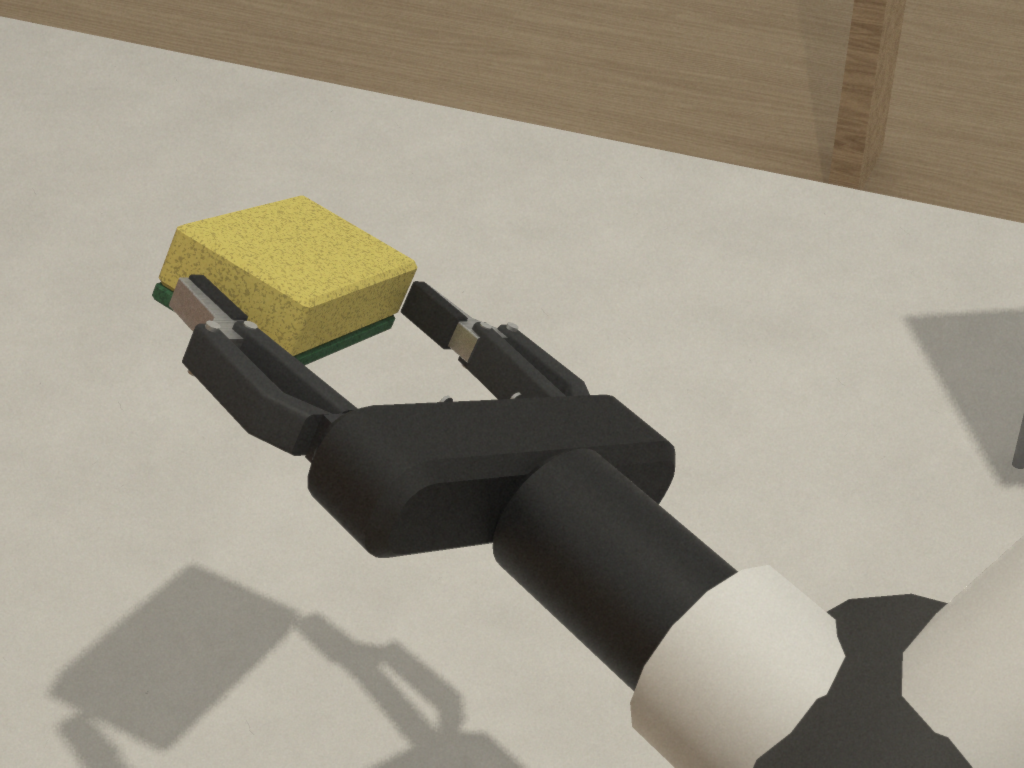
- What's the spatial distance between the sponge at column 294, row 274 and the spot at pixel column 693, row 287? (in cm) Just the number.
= 52.2
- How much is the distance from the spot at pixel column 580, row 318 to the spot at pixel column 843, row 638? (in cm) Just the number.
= 58.1
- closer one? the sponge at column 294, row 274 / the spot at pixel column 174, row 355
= sponge at column 294, row 274
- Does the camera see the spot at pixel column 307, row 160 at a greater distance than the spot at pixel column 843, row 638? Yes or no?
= Yes
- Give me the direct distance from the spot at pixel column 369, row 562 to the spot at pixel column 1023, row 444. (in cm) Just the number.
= 35.2
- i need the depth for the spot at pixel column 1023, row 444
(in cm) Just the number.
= 92.0
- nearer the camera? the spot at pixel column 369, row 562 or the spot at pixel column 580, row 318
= spot at pixel column 369, row 562
